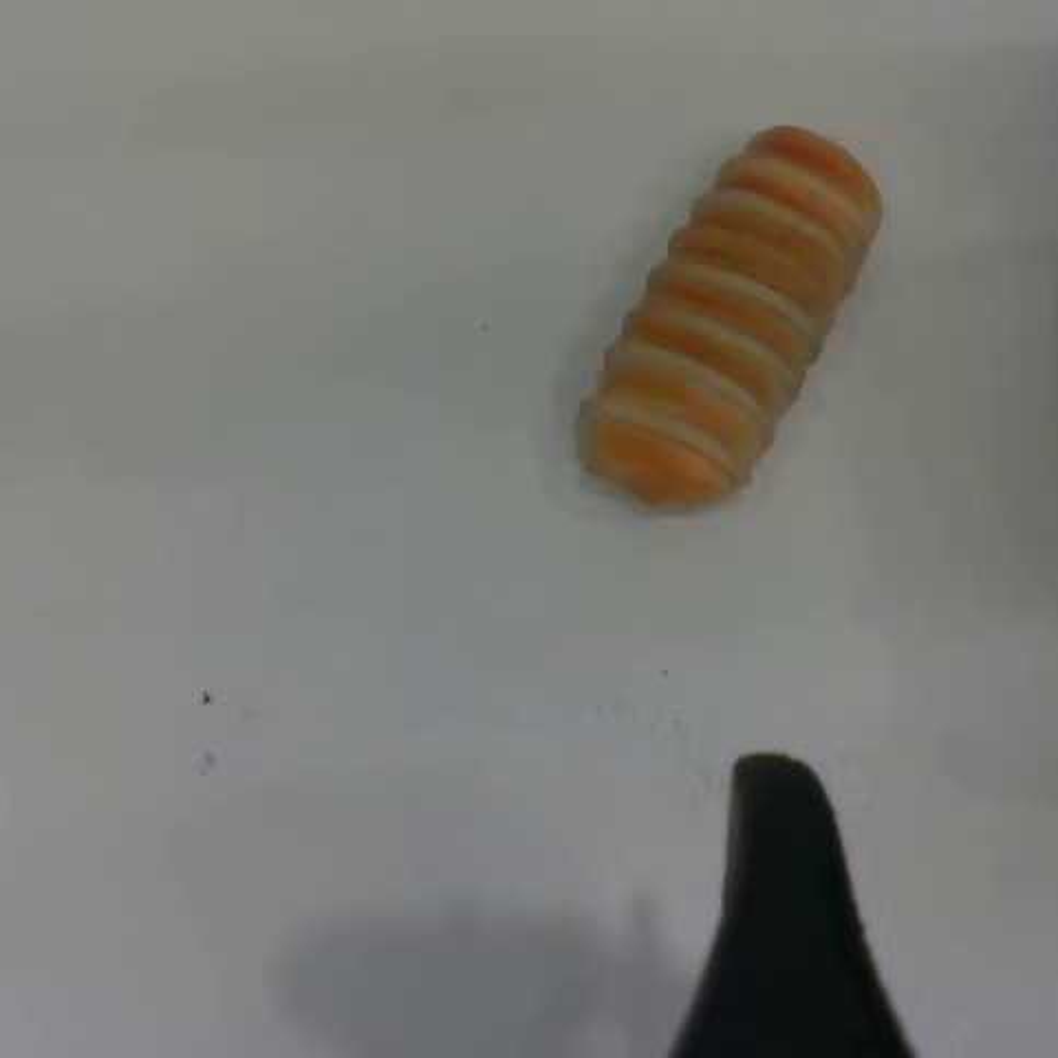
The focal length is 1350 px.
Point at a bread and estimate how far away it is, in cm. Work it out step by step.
Pixel: (732, 320)
Opposite edges: (634, 497), (829, 142)
Apparent size = √((829 − 634)² + (497 − 142)²) = 405 px
Real size ≈ 14.5 cm
Depth = focal length × real size / apparent size = 1350 × 14.5 / 405 = 48.3 cm
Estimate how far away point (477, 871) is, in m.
0.44
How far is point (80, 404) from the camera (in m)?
0.48
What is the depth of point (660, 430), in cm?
44.2
